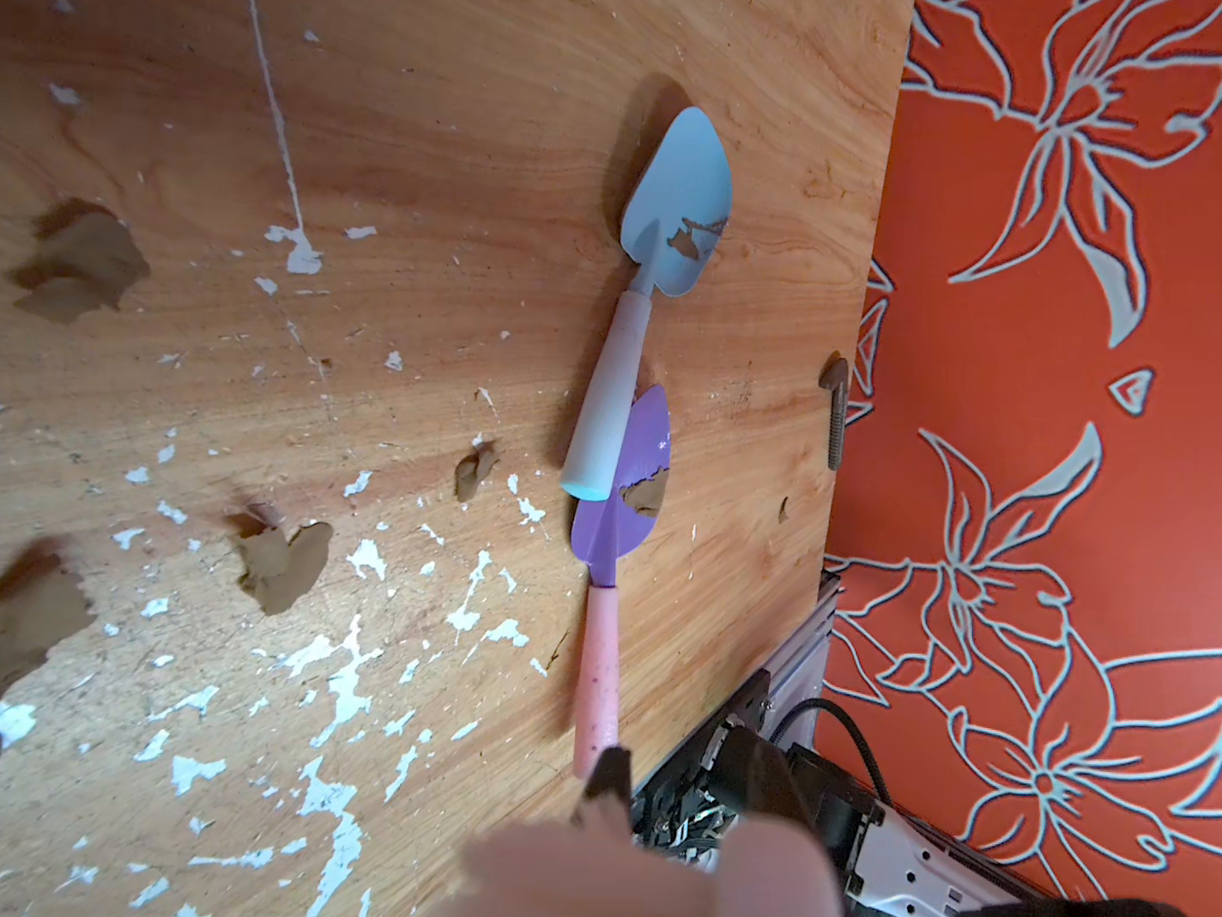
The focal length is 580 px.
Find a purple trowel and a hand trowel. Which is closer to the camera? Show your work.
Purple trowel: at (616, 521), depth: about 34.2 cm
Hand trowel: at (680, 203), depth: about 30.8 cm
Compare the depths: 30.8 < 34.2
Closer to the camera: hand trowel
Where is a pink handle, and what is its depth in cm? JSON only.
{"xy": [599, 657], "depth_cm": 32.8}
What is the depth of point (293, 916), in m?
0.232
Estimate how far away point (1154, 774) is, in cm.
60.7
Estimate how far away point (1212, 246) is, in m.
0.511
